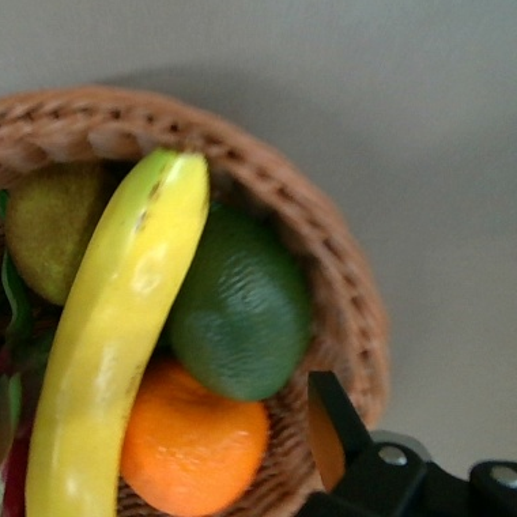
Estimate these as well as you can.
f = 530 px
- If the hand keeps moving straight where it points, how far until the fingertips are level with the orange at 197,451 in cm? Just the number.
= 5.9
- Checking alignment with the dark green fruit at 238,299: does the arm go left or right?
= right
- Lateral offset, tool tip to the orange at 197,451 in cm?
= 1.3 right
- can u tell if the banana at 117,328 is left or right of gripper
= left
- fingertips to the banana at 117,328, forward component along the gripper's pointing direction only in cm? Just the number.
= 3.3
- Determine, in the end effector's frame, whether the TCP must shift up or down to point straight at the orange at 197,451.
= down
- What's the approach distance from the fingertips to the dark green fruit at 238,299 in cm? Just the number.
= 4.5
